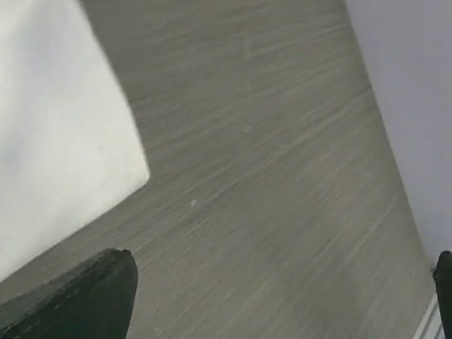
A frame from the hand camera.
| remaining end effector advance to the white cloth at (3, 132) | 9.5 centimeters |
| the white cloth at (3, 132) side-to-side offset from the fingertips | left: 13.1 centimeters |
